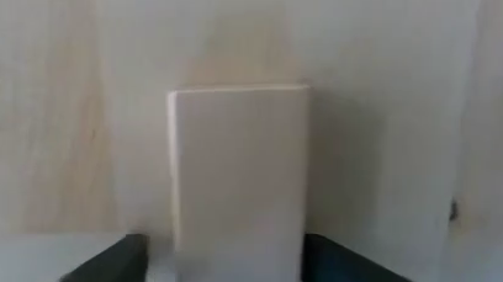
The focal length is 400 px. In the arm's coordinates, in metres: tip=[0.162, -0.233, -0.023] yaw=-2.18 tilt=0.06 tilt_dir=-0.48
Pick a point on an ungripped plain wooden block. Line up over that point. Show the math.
Ungripped plain wooden block: at (239, 205)
Going straight down, the gripper lands at: (234, 253)
Error right in the image ≈ 0.000 m
Error up in the image ≈ 0.019 m
Image right, in the arm's axes = (cos(yaw), sin(yaw)) = (cos(-2.18), sin(-2.18)) = (-0.572, -0.820)
Image up, in the arm's axes = (-sin(yaw), cos(yaw)) = (0.820, -0.572)
Move = error right * image right + error up * image up = 0.000 * (-0.572, -0.820) + 0.019 * (0.820, -0.572) = (0.016, -0.011) m
New position = tip + move = (0.162, -0.233) + (0.016, -0.011) = (0.178, -0.244) m
Length of the move = sqrt(0.016^2 + (-0.011)^2) = 0.019 m
Lined up already (within 0.02 m)? 0.019 < 0.02, so yes
